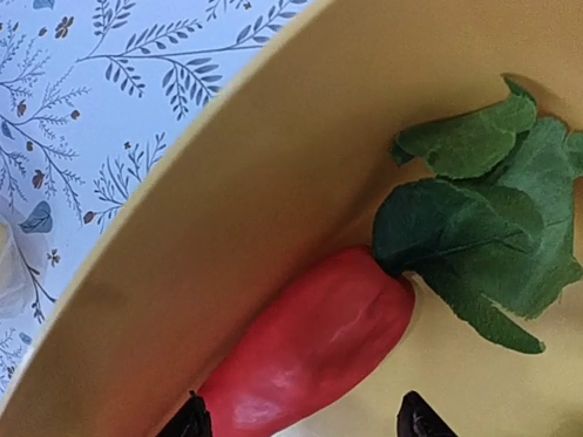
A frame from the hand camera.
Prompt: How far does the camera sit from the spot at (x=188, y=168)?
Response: about 5.0cm

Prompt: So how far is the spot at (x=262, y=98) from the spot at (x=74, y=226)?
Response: about 18.9cm

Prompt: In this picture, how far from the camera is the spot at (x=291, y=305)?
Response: about 12.5cm

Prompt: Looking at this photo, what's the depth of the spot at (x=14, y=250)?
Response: about 18.5cm

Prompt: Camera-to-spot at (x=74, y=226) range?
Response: about 19.9cm

